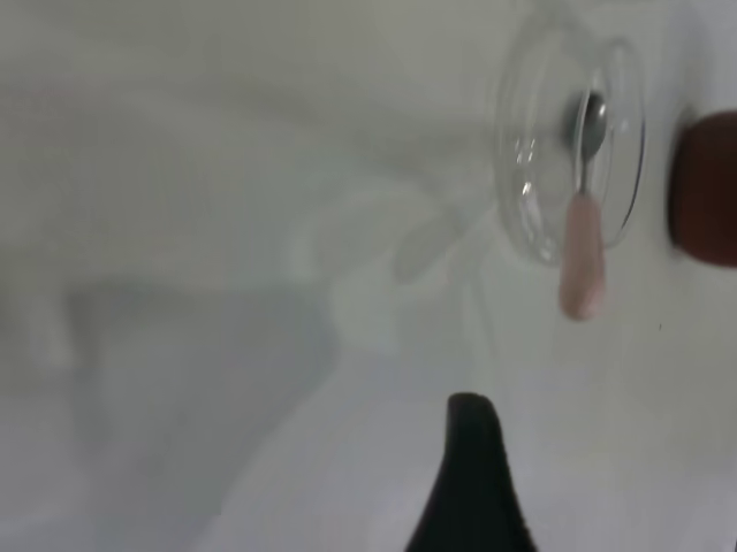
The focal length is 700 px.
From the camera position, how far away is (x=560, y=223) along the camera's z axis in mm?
284

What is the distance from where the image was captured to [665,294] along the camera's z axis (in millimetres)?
418

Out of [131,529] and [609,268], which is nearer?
[131,529]

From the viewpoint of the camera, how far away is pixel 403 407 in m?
0.208

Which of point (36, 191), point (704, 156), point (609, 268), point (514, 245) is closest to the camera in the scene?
point (36, 191)

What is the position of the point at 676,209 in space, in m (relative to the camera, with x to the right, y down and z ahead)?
(0.166, -0.041, 0.395)

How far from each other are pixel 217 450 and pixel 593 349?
0.226 metres

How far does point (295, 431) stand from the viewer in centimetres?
17.1

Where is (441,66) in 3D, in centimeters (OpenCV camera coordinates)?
(1.9, -6.3, 20.5)

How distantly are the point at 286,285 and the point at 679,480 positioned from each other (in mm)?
445

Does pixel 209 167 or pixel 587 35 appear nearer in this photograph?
pixel 209 167

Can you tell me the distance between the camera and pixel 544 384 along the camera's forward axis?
0.290 meters

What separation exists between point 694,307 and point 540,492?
245 mm

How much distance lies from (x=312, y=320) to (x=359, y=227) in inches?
1.12

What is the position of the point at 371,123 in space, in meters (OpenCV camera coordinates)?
(-0.001, -0.042, 0.182)

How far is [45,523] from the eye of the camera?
0.122 metres

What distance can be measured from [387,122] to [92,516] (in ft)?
0.383

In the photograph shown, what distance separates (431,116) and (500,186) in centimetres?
4.8

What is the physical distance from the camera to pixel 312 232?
168mm

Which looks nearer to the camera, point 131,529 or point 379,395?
point 131,529

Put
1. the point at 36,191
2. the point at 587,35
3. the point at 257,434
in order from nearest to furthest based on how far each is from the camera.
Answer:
1. the point at 36,191
2. the point at 257,434
3. the point at 587,35

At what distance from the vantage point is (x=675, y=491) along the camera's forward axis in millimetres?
501

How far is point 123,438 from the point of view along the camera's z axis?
0.133 m
